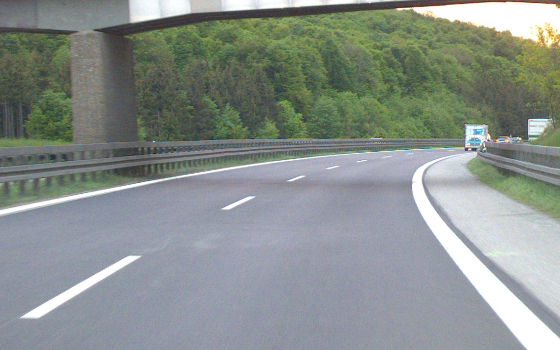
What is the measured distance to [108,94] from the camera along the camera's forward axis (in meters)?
46.6

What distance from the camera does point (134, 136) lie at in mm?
48763

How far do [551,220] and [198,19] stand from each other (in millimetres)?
24127

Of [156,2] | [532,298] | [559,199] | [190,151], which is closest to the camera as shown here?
[532,298]

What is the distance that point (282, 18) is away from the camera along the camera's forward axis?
50.5 m

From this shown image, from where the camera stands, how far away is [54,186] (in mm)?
37858

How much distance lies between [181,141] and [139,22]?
30.2 ft

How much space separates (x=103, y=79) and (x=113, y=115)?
110cm

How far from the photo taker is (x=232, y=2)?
151 feet

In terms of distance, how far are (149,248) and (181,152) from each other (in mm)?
36415

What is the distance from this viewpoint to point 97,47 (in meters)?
46.5

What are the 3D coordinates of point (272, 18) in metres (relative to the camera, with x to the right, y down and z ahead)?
(-0.23, -4.99, 50.49)

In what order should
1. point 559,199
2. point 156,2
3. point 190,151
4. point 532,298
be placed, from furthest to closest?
1. point 190,151
2. point 156,2
3. point 559,199
4. point 532,298

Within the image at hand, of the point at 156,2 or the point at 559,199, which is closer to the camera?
the point at 559,199

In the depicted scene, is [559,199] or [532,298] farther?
[559,199]

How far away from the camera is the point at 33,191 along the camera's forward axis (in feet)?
118

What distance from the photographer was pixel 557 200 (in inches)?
1224

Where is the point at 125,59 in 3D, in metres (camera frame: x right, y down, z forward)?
(-4.70, -3.50, 48.02)

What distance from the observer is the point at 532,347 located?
1122 centimetres

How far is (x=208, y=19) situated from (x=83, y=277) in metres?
33.9

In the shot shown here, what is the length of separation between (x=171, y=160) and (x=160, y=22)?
538cm

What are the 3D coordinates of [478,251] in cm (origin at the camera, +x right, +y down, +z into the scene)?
(256, 98, 2020)
